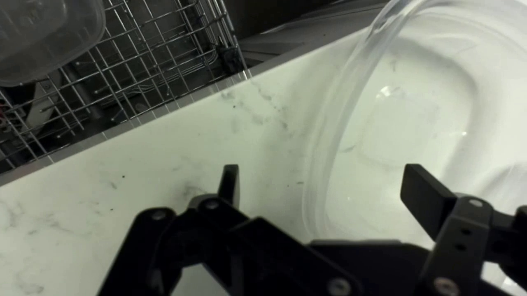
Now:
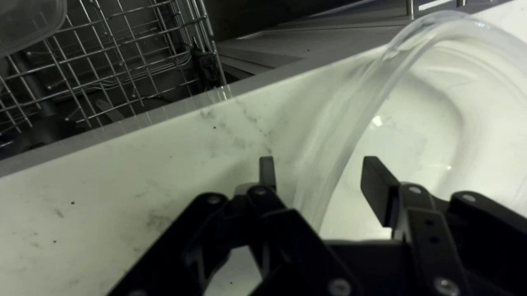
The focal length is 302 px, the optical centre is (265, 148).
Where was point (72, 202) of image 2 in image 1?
[123, 176]
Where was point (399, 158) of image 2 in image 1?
[411, 127]
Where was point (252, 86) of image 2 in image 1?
[265, 68]
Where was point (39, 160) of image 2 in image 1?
[95, 142]
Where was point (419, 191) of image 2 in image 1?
on the gripper
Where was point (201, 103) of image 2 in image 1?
[222, 87]
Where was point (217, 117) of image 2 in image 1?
[236, 97]
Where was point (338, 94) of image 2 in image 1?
[345, 69]
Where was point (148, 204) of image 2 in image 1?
[183, 176]
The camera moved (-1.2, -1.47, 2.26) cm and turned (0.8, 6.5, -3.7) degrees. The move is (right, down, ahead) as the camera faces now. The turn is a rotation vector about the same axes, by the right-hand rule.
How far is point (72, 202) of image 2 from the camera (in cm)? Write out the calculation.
In image 1: (123, 176)
Lens distortion: small
With the camera's turn undone = (123, 176) rotated by (-0.8, -6.5, 3.7) degrees = (77, 171)
Shift in y = 171 − 202 = -31 px
Pixels from centre = 171 − 148 = 23 px
Depth = (focal length × move down − pixels from centre × move ahead) ÷ shift = (302 × (-1.47) − 23 × 2.26) ÷ (-31) = (-443.94 − 51.98) ÷ (-31) = -495.92 ÷ (-31) = 16.0 cm
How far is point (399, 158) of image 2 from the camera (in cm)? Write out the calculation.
In image 1: (411, 127)
Lens distortion: small
With the camera's turn undone = (411, 127) rotated by (-0.8, -6.5, 3.7) degrees = (372, 140)
Shift in x = 372 − 399 = -27 px
Pixels from centre = 372 − 265 = 107 px
Depth = (focal length × move right − pixels from centre × move ahead) ÷ shift = (302 × (-1.2) − 107 × 2.26) ÷ (-27) = (-362.4 − 241.82) ÷ (-27) = -604.22 ÷ (-27) = 22.4 cm
